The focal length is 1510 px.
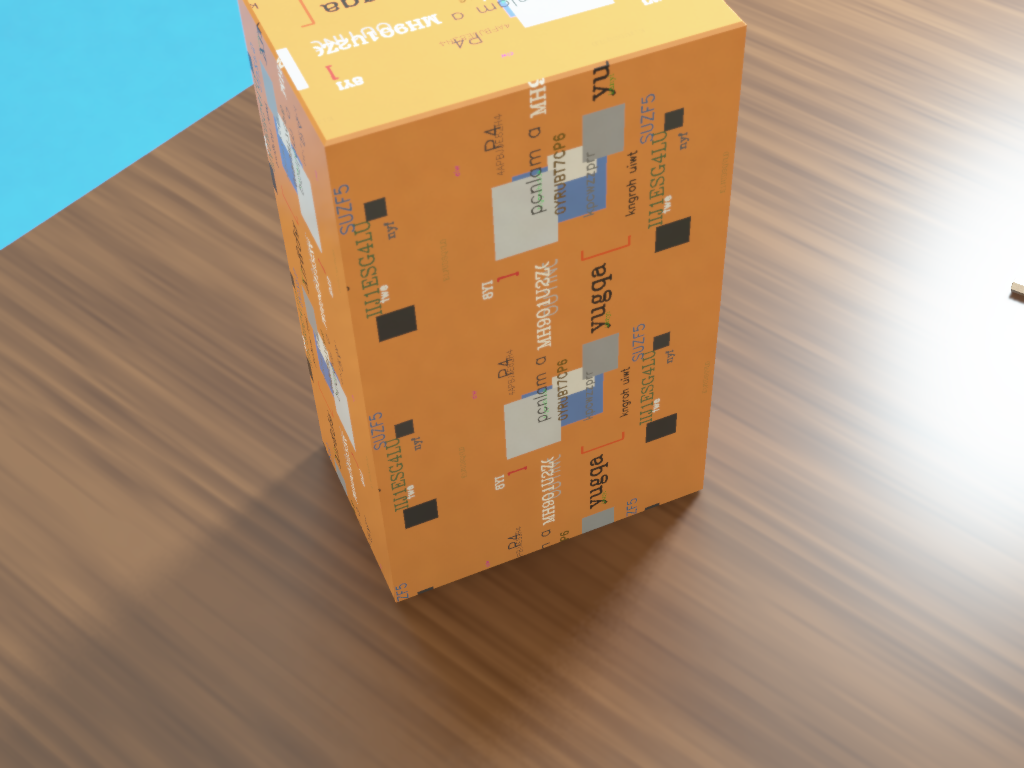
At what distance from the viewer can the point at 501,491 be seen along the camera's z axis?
39.6cm

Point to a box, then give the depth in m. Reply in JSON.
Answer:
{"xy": [502, 257], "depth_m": 0.337}

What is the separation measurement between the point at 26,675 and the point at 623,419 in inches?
6.77

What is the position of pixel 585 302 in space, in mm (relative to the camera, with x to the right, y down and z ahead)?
(17, -19, 359)

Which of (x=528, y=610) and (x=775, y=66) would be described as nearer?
(x=528, y=610)

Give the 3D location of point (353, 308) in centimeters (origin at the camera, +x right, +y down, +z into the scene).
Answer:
(-3.5, -1.6, 32.9)

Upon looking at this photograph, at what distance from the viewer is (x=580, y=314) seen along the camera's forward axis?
0.361 meters

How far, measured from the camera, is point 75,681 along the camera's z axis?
1.307 ft

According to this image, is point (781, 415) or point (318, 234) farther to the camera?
point (781, 415)

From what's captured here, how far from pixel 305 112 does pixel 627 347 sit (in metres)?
0.111

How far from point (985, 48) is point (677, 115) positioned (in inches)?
11.57

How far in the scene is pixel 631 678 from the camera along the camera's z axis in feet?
1.291

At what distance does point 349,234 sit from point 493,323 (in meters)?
0.050

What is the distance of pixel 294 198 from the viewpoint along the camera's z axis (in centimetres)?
35.2

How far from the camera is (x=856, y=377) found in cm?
46.3

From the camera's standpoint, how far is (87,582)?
0.420m

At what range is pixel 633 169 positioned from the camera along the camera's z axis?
1.099 ft

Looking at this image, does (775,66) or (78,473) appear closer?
(78,473)
